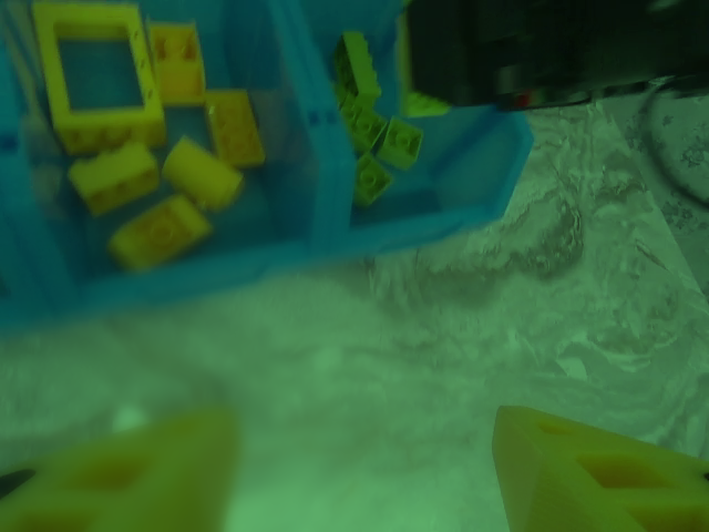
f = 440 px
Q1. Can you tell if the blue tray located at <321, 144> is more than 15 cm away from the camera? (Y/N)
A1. Y

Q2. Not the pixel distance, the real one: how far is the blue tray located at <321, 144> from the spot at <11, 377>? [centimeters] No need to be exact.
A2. 22 cm

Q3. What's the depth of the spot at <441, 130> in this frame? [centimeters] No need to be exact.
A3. 37 cm

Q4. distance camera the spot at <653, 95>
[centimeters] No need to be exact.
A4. 56 cm

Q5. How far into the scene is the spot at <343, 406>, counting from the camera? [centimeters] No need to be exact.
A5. 31 cm

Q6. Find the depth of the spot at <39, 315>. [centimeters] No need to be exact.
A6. 22 cm

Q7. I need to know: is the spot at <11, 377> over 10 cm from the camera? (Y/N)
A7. Y

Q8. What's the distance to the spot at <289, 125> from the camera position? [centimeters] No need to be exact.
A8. 26 cm

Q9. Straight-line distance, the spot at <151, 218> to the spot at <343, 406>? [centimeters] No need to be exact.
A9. 18 cm

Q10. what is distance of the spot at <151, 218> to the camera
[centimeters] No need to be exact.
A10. 28 cm

